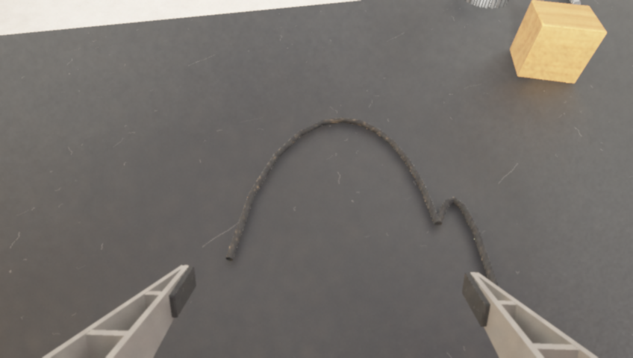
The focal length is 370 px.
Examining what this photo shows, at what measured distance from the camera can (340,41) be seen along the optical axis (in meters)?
0.320

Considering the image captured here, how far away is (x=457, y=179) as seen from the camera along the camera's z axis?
21.6 centimetres

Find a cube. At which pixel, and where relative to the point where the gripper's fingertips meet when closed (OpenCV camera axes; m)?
(555, 41), offset (0.168, -0.132, 0.141)

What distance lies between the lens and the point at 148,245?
182mm

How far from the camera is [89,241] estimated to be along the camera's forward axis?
0.183 metres

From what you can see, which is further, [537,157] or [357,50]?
[357,50]

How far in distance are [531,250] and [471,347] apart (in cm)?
6.4

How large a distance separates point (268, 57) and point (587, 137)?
0.778ft

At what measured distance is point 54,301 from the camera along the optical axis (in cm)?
16.3

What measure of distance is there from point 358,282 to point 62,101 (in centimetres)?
23.7

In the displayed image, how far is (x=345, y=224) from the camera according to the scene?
193mm

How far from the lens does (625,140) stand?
24.2 cm

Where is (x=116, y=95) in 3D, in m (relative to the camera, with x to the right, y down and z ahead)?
(-0.142, -0.059, 0.262)

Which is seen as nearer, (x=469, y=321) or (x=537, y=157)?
(x=469, y=321)

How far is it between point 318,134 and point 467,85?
0.421ft

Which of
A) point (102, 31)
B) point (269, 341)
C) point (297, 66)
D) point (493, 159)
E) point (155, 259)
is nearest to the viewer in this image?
point (269, 341)

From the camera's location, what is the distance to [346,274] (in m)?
0.174

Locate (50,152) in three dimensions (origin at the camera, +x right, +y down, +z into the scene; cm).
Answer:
(-16.2, -1.6, 22.3)
